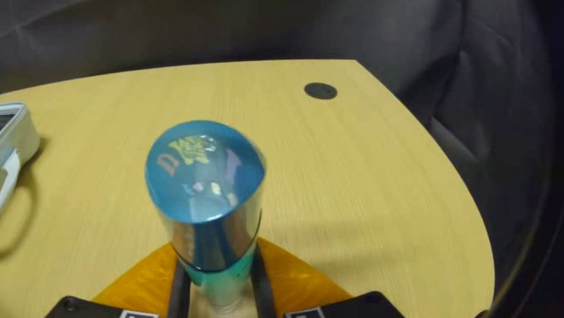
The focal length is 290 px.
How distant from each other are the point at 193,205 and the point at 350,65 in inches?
20.99

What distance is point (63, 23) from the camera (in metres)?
0.37

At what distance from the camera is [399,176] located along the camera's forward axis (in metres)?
0.30

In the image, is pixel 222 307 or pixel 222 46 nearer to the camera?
pixel 222 307

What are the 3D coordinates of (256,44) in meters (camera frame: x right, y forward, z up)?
(-0.044, 0.505, 0.255)

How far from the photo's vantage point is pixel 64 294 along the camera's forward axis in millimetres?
157

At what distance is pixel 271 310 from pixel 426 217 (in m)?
0.22

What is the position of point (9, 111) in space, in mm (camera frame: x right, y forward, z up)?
(-367, 232, 59)

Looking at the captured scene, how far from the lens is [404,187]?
28.5cm

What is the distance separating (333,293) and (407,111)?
376 millimetres

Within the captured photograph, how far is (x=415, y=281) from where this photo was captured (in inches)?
7.88

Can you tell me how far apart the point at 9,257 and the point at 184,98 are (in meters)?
0.36

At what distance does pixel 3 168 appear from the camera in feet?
0.63

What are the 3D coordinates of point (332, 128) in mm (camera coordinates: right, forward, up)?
(68, 359, 43)

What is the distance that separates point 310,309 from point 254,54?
1.746ft

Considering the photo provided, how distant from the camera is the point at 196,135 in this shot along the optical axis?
78 mm

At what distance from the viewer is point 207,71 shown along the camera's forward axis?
48.1 centimetres

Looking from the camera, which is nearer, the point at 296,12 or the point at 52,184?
the point at 52,184

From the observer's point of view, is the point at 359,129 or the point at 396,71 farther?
the point at 396,71

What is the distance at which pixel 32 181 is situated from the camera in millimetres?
244

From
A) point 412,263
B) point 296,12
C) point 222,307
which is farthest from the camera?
point 296,12

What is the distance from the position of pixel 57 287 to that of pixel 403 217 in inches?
13.11

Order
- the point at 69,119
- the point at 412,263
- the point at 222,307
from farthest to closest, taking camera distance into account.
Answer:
the point at 69,119, the point at 412,263, the point at 222,307
